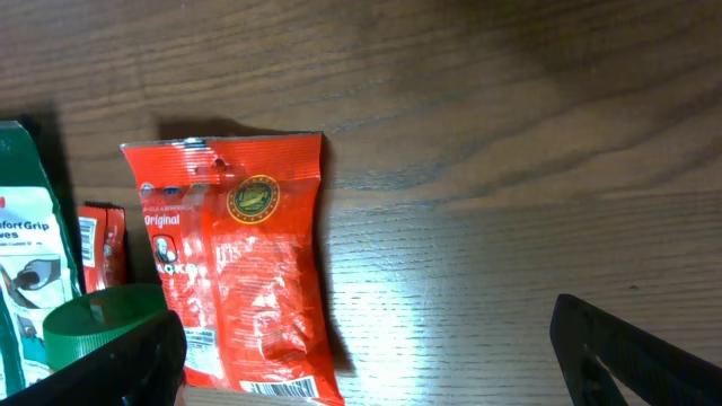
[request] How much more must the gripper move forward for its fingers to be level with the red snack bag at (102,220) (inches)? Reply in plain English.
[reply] About 5.5 inches along the axis.
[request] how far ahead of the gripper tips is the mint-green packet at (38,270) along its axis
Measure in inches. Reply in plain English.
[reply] 5.3 inches ahead.
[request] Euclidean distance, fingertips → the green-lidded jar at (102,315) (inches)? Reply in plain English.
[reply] Estimated at 7.4 inches.
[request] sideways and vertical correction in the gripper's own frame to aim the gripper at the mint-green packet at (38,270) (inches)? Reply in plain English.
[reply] Move the gripper 8.7 inches to the left and 3.0 inches down.
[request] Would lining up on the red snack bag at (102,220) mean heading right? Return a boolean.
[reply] false
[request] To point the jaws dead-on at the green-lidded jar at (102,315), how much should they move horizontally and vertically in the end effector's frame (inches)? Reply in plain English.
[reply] In the tool frame, pointing the fingers straight at the green-lidded jar at (102,315) calls for a shift of 5.8 inches to the left and 3.0 inches down.
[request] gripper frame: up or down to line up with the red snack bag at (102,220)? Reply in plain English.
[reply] In the end effector's frame, the vertical direction toward the red snack bag at (102,220) is down.
